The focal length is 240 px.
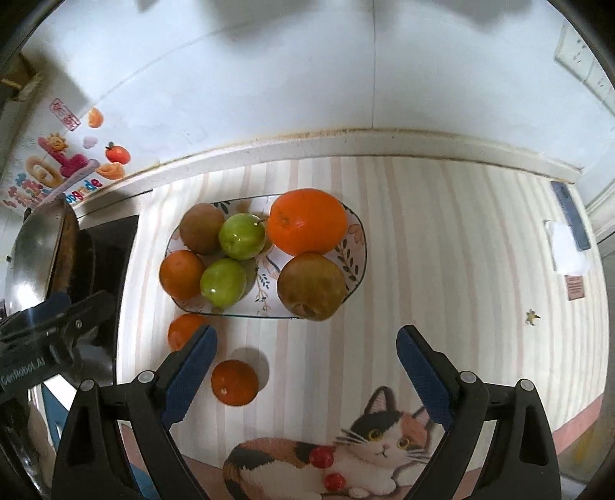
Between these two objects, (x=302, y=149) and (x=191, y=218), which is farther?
(x=302, y=149)

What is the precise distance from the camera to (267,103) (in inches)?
10.19

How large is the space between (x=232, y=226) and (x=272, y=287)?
0.283ft

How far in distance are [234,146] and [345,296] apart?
279 millimetres

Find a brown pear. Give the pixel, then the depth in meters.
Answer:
[310, 285], 0.206 meters

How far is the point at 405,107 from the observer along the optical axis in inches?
9.82

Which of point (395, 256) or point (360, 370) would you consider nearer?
point (360, 370)

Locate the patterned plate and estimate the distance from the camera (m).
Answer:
(355, 247), 0.267 m

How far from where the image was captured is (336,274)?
215 millimetres

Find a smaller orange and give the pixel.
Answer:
(181, 274)

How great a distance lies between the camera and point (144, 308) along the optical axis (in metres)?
0.31

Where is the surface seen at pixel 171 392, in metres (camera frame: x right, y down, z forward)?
(-0.048, 0.047, 0.065)

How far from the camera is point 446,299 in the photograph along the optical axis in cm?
24.9

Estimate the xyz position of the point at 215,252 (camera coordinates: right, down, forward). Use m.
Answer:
(-0.118, -0.011, 0.295)

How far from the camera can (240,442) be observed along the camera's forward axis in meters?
0.23

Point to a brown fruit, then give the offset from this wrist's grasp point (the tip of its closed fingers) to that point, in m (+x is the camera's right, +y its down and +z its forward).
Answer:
[201,227], offset (-0.127, -0.077, 0.135)

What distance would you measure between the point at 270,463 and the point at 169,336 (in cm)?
20.3

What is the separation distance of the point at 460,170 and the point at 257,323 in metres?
0.38

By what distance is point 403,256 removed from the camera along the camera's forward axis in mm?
276

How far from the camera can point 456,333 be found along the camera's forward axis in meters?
0.23
